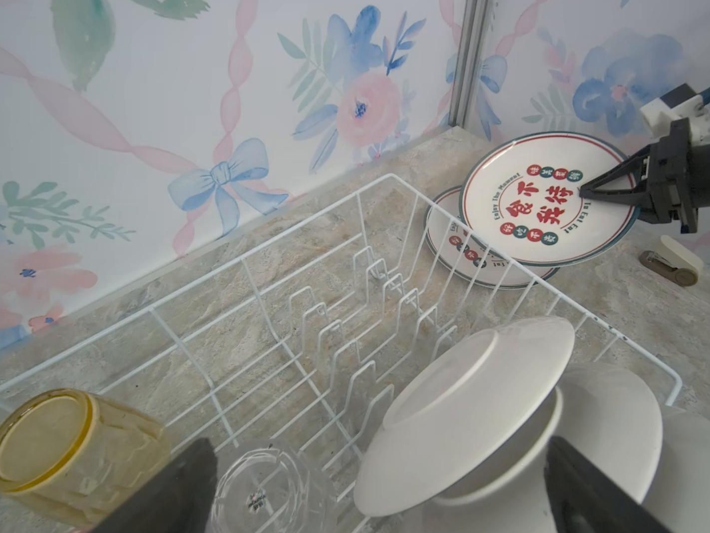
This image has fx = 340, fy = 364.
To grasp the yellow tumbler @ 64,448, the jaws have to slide left.
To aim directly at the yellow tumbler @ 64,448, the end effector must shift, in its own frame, down.
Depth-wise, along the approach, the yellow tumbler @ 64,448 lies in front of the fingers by 8.9 centimeters.
